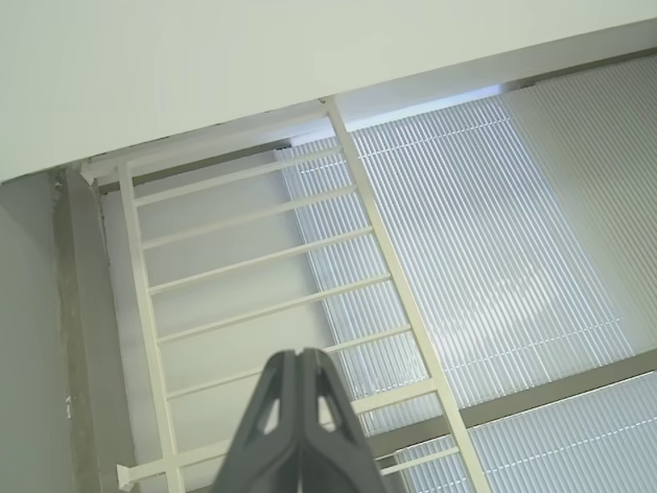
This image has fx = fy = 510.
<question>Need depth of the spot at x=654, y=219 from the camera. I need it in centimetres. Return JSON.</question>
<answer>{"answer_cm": 142.8}</answer>
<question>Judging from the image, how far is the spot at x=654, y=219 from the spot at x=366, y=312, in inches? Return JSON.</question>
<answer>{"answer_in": 33.2}</answer>
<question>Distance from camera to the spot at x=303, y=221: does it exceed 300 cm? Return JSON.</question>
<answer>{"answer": false}</answer>
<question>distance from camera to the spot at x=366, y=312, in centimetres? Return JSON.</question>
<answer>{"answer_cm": 136.3}</answer>
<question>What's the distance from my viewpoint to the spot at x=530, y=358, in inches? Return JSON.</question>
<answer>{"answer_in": 51.5}</answer>
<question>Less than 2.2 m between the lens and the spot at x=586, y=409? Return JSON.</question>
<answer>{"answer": true}</answer>
